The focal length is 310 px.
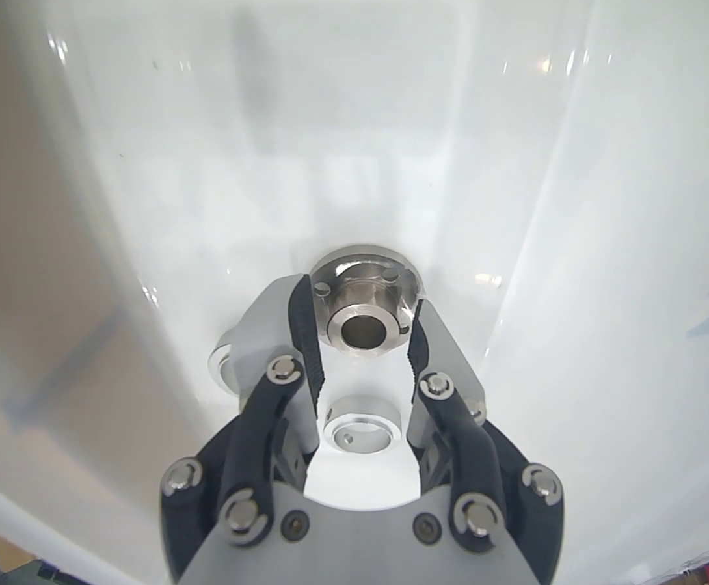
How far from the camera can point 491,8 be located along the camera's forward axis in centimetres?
8.9

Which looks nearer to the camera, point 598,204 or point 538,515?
point 538,515

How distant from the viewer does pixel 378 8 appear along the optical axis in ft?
0.298

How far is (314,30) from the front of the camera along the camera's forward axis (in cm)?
9.5

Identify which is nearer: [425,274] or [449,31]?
[449,31]

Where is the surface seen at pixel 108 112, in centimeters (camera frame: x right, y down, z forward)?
(-8.7, -6.4, 10.8)

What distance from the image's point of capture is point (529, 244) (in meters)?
0.129

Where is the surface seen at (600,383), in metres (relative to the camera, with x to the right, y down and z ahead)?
(0.145, 0.053, 0.173)

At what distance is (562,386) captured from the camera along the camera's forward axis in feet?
0.573

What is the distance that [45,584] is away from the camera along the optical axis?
7.480 ft

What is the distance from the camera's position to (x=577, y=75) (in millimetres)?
96

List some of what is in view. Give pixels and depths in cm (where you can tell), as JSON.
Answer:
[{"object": "flanged steel hub", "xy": [365, 330], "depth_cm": 13.0}, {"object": "plain aluminium ring", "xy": [361, 423]}]

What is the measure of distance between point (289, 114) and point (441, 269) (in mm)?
84

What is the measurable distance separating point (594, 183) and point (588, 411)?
0.499 feet

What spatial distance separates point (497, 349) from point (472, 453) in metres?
0.105

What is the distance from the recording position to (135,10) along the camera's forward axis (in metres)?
0.092

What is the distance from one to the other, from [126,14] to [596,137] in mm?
159
